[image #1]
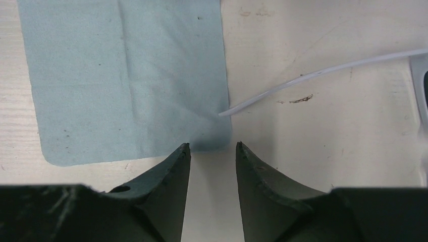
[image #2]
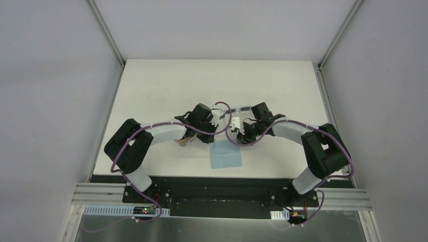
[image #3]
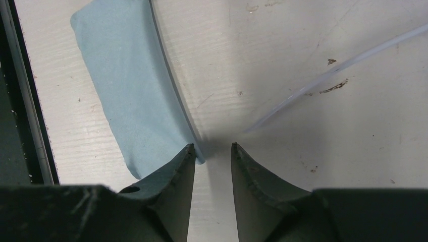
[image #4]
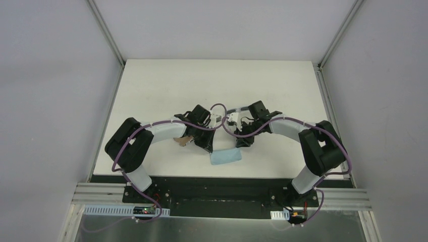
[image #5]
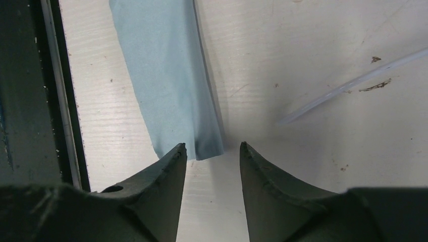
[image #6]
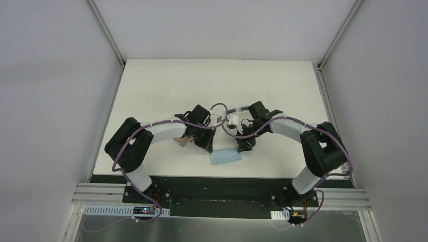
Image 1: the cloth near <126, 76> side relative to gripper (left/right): Left
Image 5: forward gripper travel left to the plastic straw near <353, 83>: 25 mm
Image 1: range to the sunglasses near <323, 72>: 156 mm
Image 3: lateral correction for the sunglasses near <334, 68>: Right
